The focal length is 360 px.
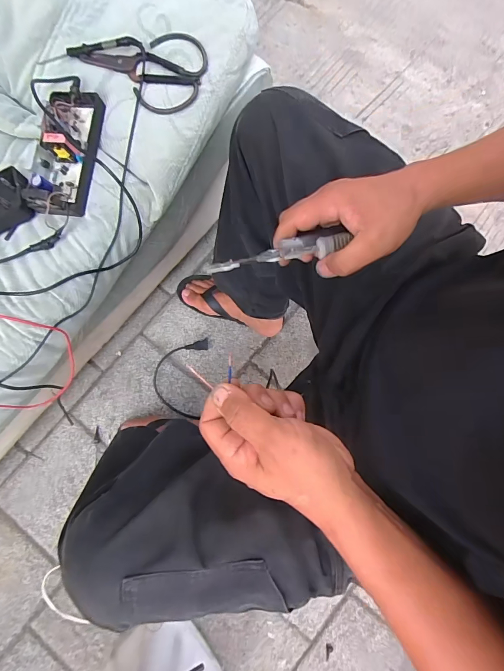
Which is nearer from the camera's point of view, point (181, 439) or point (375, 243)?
point (375, 243)

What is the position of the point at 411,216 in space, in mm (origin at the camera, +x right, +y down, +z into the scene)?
(149, -111, 333)

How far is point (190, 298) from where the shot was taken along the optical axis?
0.82 meters

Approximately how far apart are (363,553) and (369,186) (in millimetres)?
307

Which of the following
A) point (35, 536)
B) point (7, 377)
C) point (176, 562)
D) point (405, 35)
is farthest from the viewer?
point (405, 35)

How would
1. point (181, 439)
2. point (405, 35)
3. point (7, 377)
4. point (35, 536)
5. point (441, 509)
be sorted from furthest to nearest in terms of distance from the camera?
1. point (405, 35)
2. point (35, 536)
3. point (7, 377)
4. point (181, 439)
5. point (441, 509)

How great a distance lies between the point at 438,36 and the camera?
3.364ft

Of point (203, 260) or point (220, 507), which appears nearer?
point (220, 507)

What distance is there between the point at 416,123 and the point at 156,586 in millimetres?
1172

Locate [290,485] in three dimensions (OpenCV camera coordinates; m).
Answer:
(0.028, 0.111, 0.262)

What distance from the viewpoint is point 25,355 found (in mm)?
502

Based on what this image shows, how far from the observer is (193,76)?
1.557 ft

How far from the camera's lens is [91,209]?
0.50 m

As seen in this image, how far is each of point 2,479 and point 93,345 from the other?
383 millimetres

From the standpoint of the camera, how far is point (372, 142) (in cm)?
44.3

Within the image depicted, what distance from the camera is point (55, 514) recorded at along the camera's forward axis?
0.79 meters

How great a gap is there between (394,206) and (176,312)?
0.64m

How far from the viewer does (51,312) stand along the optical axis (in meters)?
0.50

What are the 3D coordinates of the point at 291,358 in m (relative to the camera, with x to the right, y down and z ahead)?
(0.098, 0.057, 0.876)

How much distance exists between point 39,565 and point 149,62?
3.217 feet

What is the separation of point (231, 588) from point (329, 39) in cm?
124.7

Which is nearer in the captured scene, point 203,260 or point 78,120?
point 78,120

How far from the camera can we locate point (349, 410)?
369 mm
